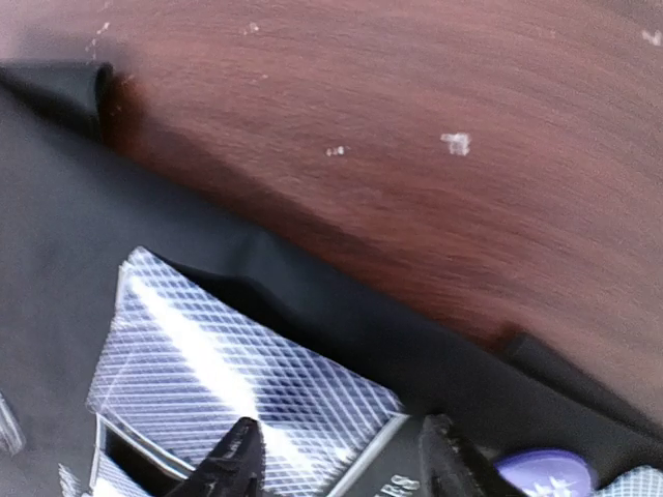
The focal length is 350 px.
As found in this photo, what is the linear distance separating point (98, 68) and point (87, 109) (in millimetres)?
15

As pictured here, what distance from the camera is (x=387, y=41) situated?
0.087 m

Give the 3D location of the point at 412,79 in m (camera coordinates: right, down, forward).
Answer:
(0.021, -0.046, 0.087)

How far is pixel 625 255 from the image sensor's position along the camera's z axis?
83 millimetres

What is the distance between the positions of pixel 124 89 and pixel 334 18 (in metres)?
0.076

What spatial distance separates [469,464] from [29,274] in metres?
0.153

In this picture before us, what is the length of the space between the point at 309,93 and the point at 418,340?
7.2 centimetres

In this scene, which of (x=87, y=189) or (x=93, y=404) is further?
(x=93, y=404)

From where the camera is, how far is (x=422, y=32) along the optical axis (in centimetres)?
8.5

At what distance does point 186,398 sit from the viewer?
0.316 ft

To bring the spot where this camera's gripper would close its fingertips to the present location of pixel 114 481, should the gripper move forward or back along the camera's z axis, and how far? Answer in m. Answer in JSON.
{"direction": "forward", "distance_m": 0.026}

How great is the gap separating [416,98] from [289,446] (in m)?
0.108

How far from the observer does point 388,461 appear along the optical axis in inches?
3.62

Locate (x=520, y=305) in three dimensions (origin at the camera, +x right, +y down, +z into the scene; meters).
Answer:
(0.052, 0.017, 0.090)

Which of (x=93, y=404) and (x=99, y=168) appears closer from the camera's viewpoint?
(x=99, y=168)

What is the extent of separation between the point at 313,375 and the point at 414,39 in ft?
0.316

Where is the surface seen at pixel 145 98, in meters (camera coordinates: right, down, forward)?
(-0.064, -0.050, 0.100)

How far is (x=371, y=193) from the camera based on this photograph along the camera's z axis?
9.3cm

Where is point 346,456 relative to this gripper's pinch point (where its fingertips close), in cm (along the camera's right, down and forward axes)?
(0.1, 0.9, 0.1)

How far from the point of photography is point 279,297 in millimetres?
85

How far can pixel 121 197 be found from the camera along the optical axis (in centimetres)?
8.3

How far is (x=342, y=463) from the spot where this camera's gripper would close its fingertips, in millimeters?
13

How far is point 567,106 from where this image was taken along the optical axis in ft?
0.266

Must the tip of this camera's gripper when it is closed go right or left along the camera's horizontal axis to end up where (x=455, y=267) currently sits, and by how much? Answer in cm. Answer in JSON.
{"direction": "right", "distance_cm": 3.1}
